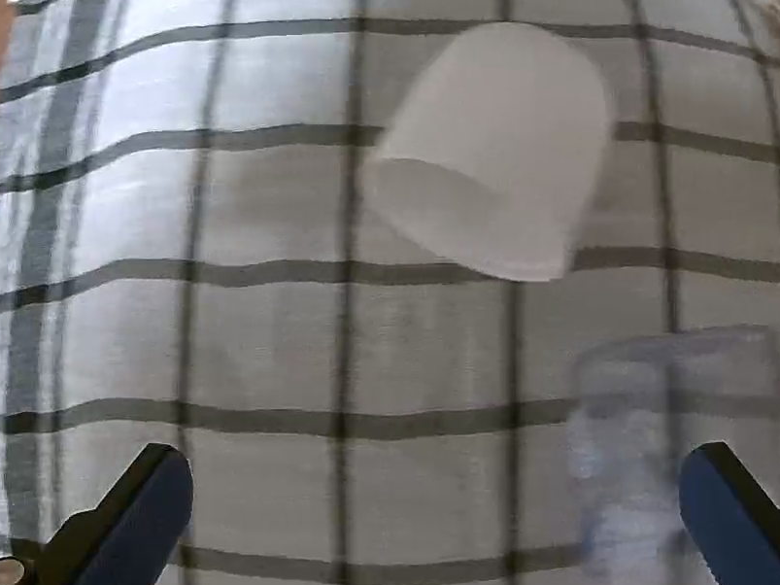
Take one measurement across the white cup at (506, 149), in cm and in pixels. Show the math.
Actual span ≈ 6.6 cm
Opposite edges: (396, 110), (599, 183)
Apparent span = √((599 - 396)² + (183 - 110)²) = 216 px
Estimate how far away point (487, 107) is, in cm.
16.1
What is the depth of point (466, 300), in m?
0.21
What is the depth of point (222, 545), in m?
0.19
